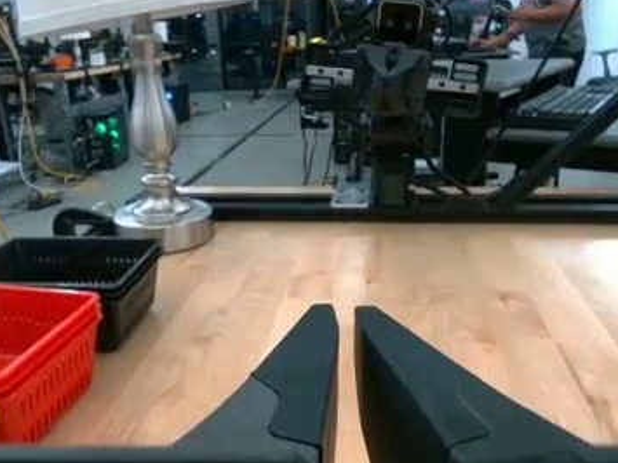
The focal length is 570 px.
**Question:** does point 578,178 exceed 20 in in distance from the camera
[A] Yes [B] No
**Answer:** A

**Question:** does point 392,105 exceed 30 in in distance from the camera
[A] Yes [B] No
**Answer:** B

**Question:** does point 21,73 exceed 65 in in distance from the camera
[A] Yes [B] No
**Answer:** A

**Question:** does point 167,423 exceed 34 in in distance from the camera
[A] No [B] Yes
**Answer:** A

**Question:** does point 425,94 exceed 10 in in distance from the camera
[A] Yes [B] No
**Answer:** A

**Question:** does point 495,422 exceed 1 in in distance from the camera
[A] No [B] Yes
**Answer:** B

